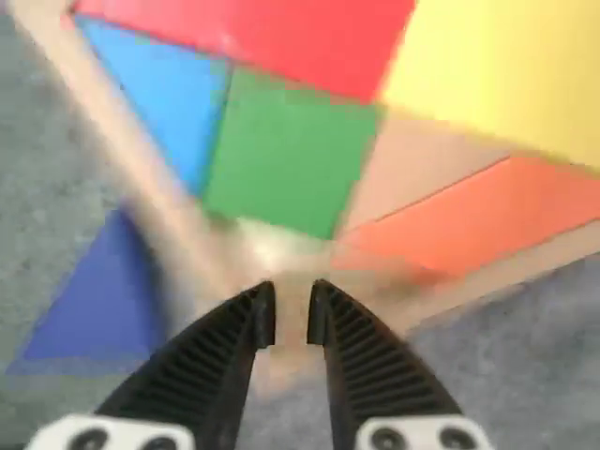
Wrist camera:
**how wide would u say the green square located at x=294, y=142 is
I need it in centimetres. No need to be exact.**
~4 centimetres

